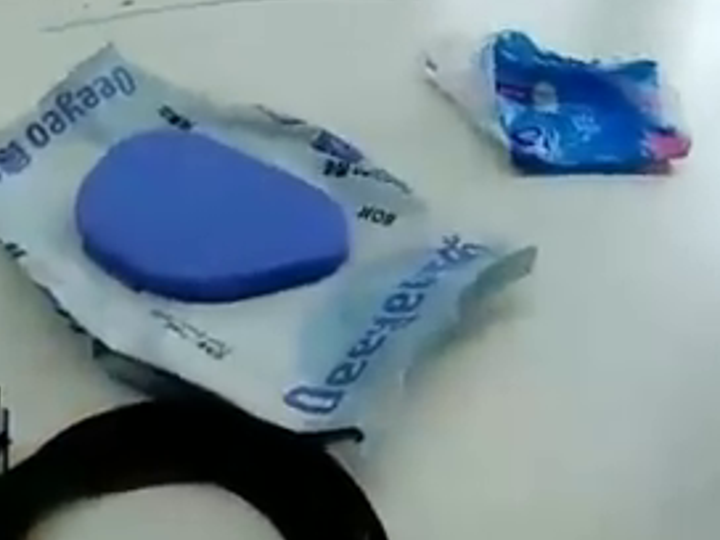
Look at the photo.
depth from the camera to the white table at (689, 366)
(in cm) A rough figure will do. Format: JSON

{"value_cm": 18}

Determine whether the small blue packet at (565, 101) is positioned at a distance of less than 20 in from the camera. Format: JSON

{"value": true}

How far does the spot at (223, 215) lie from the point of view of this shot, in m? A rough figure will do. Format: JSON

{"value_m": 0.19}

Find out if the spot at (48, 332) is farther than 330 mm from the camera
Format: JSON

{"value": false}

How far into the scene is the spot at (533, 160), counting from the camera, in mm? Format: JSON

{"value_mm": 244}

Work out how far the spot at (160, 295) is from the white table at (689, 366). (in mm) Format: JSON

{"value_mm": 185}

